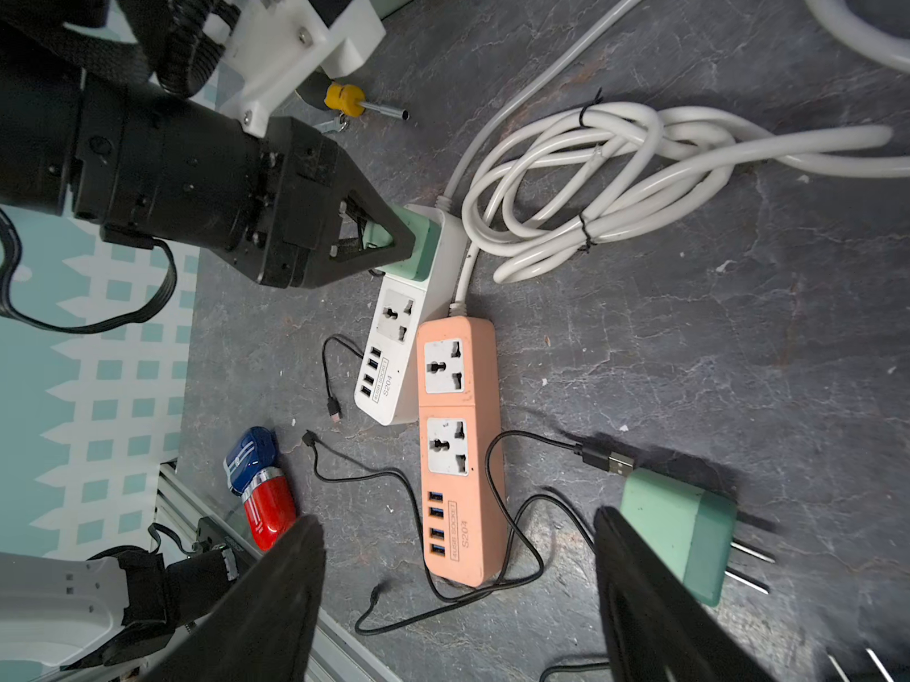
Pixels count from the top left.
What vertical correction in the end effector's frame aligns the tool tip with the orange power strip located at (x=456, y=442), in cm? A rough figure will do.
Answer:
9 centimeters down
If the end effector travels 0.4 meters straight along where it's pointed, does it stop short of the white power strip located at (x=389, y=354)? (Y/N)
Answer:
N
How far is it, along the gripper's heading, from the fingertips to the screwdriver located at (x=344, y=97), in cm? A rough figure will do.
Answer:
36 centimeters
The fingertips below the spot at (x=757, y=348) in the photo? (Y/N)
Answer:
Y
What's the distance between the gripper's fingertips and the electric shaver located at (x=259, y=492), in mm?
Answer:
380 millimeters
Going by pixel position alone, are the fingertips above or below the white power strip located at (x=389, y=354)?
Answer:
below
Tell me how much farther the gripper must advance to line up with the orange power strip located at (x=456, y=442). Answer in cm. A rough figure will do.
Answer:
13 centimeters
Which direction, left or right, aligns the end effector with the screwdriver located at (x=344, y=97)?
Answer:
left
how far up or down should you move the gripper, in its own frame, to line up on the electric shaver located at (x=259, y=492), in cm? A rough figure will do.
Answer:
23 centimeters down
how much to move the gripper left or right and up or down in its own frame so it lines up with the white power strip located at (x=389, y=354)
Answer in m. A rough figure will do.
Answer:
0.05 meters to the left; 0.06 meters down
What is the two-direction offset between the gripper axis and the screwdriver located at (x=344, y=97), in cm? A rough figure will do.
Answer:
11 centimeters to the left; 11 centimeters up
